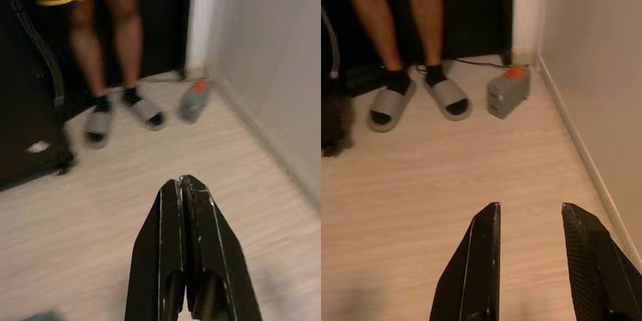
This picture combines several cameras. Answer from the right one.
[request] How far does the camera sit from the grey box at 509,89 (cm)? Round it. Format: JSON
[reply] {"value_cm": 109}
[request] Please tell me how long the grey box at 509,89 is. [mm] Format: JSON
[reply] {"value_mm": 197}
